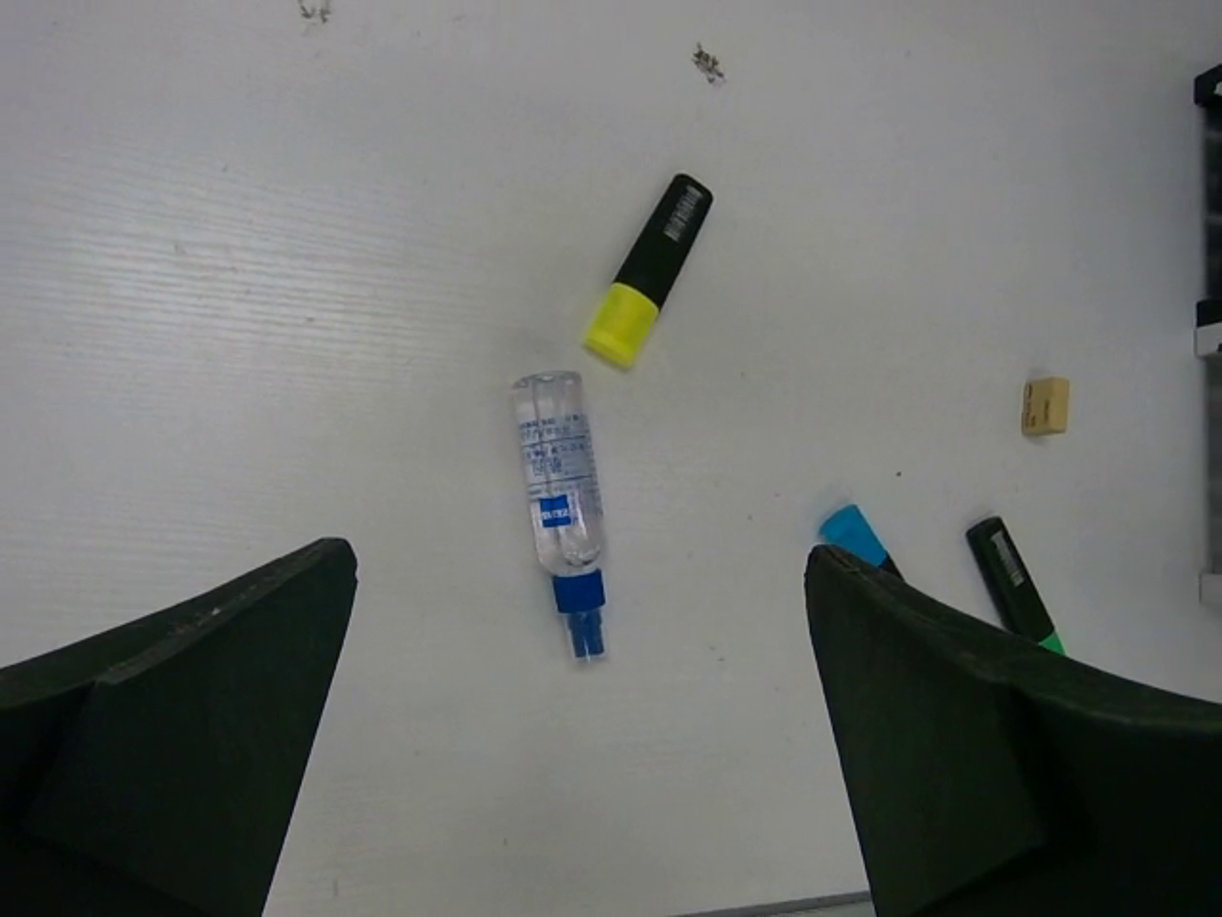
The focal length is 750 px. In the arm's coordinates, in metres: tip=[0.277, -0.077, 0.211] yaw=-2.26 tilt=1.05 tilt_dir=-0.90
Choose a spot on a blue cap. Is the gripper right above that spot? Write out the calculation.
Blue cap: pixel (579, 593)
Spot straight below the gripper: (438, 561)
Error right in the picture ≈ 0.058 m
Error up in the picture ≈ -0.014 m
Picture right, in the arm's axes = (cos(yaw), sin(yaw)) = (cos(-2.26), sin(-2.26)) = (-0.636, -0.772)
Picture up, in the arm's axes = (-sin(yaw), cos(yaw)) = (0.772, -0.636)
Move = error right × picture right + error up × picture up = 0.058 × (-0.636, -0.772) + (-0.014) × (0.772, -0.636) = (-0.048, -0.036) m
Target = tip + move = (0.277, -0.077) + (-0.048, -0.036) = (0.229, -0.113) m
Distance to move = √((-0.048)² + (-0.036)²) = 0.060 m
Lined up (within 0.02 m)? 0.060 ≥ 0.02, so no
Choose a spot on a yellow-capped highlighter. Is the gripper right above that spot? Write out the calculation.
Yellow-capped highlighter: pixel (642, 285)
Spot straight below the gripper: (438, 561)
Error right in the picture ≈ 0.089 m
Error up in the picture ≈ 0.132 m
Picture right, in the arm's axes = (cos(yaw), sin(yaw)) = (cos(-2.26), sin(-2.26)) = (-0.636, -0.772)
Picture up, in the arm's axes = (-sin(yaw), cos(yaw)) = (0.772, -0.636)
Move = error right × picture right + error up × picture up = 0.089 × (-0.636, -0.772) + 0.132 × (0.772, -0.636) = (0.045, -0.153) m
Target = tip + move = (0.277, -0.077) + (0.045, -0.153) = (0.322, -0.230) m
Distance to move = √(0.045² + (-0.153)²) = 0.159 m
Lined up (within 0.02 m)? 0.159 ≥ 0.02, so no
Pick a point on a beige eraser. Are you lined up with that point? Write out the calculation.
Beige eraser: pixel (1045, 396)
Spot straight below the gripper: (438, 561)
Error right in the picture ≈ 0.346 m
Error up in the picture ≈ 0.099 m
Picture right, in the arm's axes = (cos(yaw), sin(yaw)) = (cos(-2.26), sin(-2.26)) = (-0.636, -0.772)
Picture up, in the arm's axes = (-sin(yaw), cos(yaw)) = (0.772, -0.636)
Move = error right × picture right + error up × picture up = 0.346 × (-0.636, -0.772) + 0.099 × (0.772, -0.636) = (-0.144, -0.330) m
Target = tip + move = (0.277, -0.077) + (-0.144, -0.330) = (0.133, -0.407) m
Distance to move = √((-0.144)² + (-0.330)²) = 0.360 m
Lined up (within 0.02 m)? 0.360 ≥ 0.02, so no
